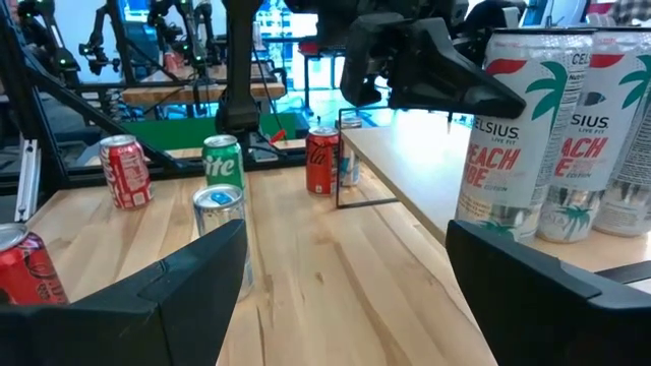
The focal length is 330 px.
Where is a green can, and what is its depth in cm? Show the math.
Pixel: (222, 150)
Edge pixels: (203, 163), (242, 163)
Size in pixels = 242 − 203 = 39 px
Actual size ≈ 6.2 cm
Distance from the camera = focal length × actual size / size in pixels = 330 × 6.2 / 39 = 52.5 cm
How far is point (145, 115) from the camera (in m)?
1.64
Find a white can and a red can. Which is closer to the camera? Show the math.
White can: at (613, 95), depth ≈ 21.0 cm
Red can: at (120, 148), depth ≈ 53.8 cm
Depths: 21.0 < 53.8
Closer to the camera: white can
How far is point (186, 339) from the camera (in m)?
0.07
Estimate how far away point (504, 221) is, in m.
0.23
